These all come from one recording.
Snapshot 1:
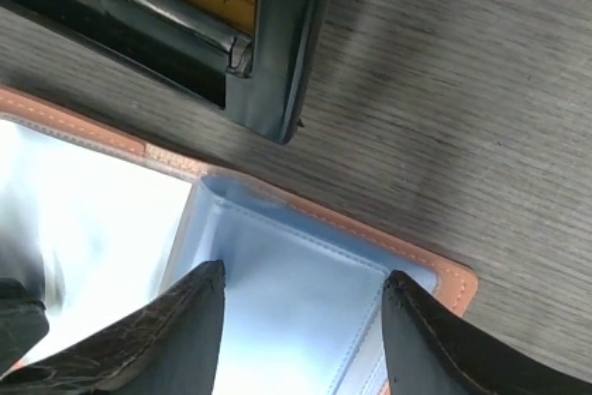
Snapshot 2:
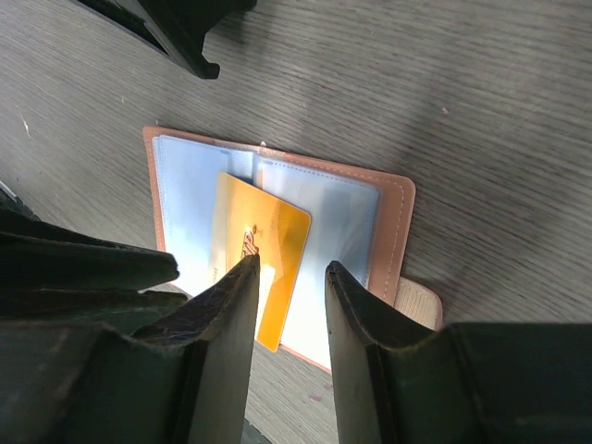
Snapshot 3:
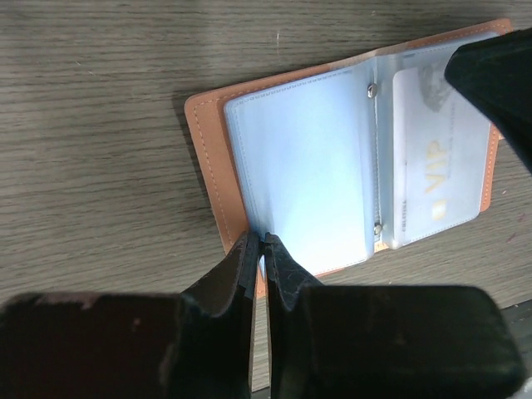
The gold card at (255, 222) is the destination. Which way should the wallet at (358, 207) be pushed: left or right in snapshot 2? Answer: left
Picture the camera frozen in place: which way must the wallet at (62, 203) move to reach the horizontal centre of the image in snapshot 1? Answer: right
